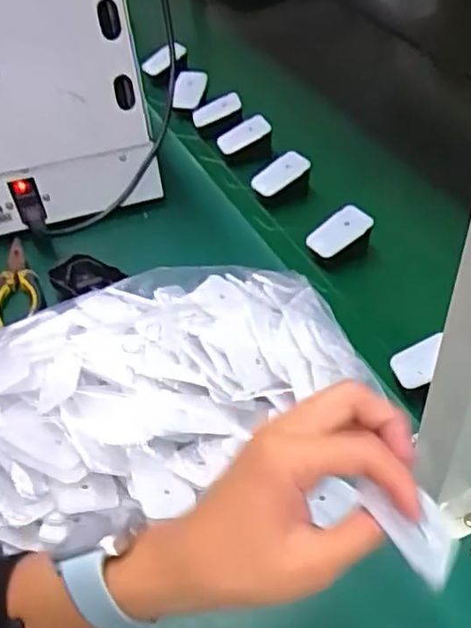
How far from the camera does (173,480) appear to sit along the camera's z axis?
1.492 ft

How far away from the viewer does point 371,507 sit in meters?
0.277

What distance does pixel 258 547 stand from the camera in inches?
10.45

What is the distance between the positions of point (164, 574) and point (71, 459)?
0.635 ft

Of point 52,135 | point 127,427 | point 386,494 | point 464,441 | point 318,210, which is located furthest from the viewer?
point 318,210

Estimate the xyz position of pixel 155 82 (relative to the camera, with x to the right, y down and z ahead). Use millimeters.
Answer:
(-116, -333, 1077)

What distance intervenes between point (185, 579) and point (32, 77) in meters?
0.581

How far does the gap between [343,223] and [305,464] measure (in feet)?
1.528

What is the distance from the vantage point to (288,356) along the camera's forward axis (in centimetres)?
51.1

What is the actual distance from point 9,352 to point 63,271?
0.189m

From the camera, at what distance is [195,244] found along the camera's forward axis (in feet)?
2.557

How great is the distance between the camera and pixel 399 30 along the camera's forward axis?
51.22 inches

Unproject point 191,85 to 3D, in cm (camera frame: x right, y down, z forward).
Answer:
(-5.6, -31.0, 100.8)

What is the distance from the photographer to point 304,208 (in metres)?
0.835

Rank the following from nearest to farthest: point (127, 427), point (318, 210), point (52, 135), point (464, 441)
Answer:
point (464, 441)
point (127, 427)
point (52, 135)
point (318, 210)

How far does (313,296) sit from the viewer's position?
0.607 metres

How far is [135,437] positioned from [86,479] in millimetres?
47

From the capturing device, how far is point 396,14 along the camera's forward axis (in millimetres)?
1323

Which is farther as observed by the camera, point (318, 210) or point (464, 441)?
point (318, 210)

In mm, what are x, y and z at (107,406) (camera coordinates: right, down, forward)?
(-94, 74, 466)

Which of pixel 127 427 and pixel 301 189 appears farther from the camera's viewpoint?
pixel 301 189

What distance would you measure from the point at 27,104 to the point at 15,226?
0.415ft

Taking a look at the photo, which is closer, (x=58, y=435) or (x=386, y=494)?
(x=386, y=494)
